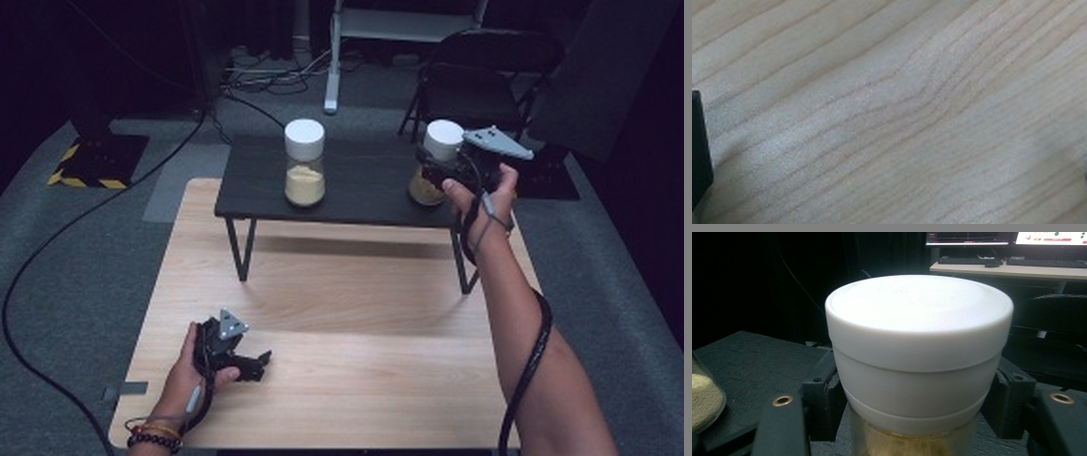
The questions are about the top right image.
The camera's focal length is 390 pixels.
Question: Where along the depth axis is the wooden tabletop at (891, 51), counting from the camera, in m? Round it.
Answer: 0.15 m

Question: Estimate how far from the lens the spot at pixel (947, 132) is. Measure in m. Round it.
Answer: 0.14 m

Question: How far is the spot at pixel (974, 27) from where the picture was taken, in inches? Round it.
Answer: 6 in

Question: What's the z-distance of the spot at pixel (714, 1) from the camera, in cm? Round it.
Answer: 15 cm

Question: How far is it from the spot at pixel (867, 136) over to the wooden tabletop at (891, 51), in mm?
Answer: 34 mm

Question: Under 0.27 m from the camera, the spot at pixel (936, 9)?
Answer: yes

